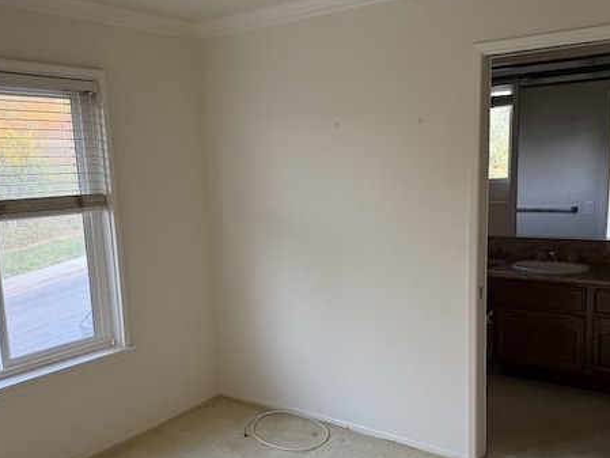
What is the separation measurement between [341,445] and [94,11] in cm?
270

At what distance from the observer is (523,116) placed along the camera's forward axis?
14.2ft

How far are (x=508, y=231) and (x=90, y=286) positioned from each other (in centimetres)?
308

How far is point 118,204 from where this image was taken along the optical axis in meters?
3.28

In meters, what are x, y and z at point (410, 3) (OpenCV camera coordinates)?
(0.52, -1.10, 2.89)

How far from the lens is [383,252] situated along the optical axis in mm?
3118

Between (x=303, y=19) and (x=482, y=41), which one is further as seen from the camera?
(x=303, y=19)

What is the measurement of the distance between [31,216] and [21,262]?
245 millimetres

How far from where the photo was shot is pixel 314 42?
10.6 feet

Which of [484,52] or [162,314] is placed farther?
[162,314]

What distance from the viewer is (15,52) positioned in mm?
2831

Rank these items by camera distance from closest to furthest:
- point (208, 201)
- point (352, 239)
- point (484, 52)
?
point (484, 52), point (352, 239), point (208, 201)

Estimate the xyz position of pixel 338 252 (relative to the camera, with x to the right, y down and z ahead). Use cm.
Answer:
(19, 13, 330)

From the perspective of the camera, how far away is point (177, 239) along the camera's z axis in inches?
143

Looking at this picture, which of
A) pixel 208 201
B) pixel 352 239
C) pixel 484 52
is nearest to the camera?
pixel 484 52

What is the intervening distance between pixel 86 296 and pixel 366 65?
1.99 metres

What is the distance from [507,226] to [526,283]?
69 cm

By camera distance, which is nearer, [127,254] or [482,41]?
[482,41]

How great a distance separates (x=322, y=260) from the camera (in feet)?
11.1

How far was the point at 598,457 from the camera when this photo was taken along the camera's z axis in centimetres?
296

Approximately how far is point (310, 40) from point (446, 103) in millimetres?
879

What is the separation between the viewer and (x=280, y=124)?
3416 mm

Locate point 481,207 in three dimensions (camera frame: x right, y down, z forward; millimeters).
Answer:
(861, -104, 2814)
